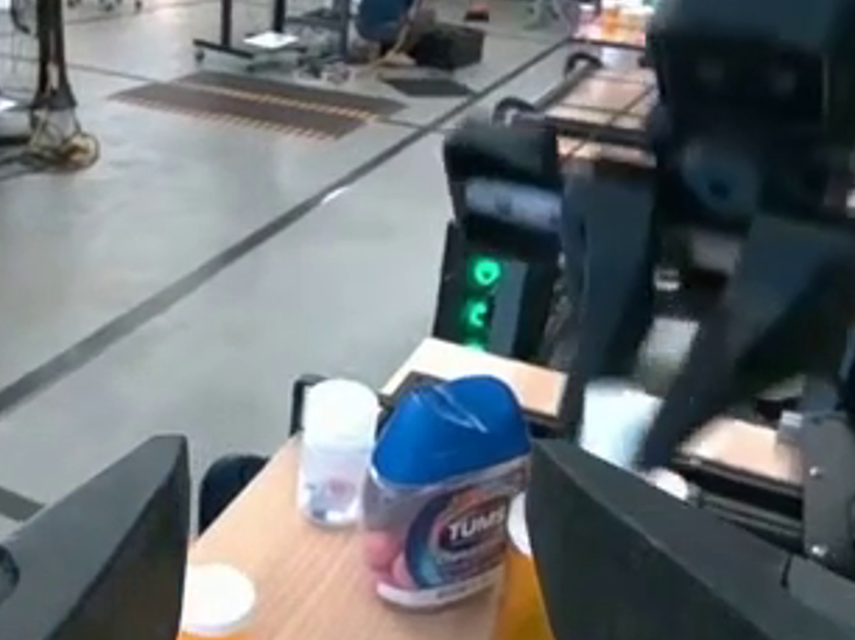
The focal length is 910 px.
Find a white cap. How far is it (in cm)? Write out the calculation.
Location: (216, 585)
Opposite edges: (219, 565), (219, 635)
Apparent size = 635 − 565 = 70 px
Actual size ≈ 2.3 cm
Distance from the camera = focal length × actual size ÷ apparent size = 910 × 2.3 ÷ 70 = 29.9 cm
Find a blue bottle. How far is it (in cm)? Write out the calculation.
Location: (451, 454)
Opposite edges: (415, 607), (473, 377)
Apparent size = √((473 − 415)² + (607 − 377)²) = 237 px
Actual size ≈ 9.5 cm
Distance from the camera = focal length × actual size ÷ apparent size = 910 × 9.5 ÷ 237 = 36.5 cm
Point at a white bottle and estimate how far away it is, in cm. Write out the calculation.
Location: (339, 415)
Opposite edges: (332, 527), (343, 382)
Apparent size = √((343 − 332)² + (527 − 382)²) = 145 px
Actual size ≈ 6.8 cm
Distance from the camera = focal length × actual size ÷ apparent size = 910 × 6.8 ÷ 145 = 42.7 cm
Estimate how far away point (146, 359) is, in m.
2.525
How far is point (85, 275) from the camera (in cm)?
298.5
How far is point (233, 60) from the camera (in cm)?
566.9
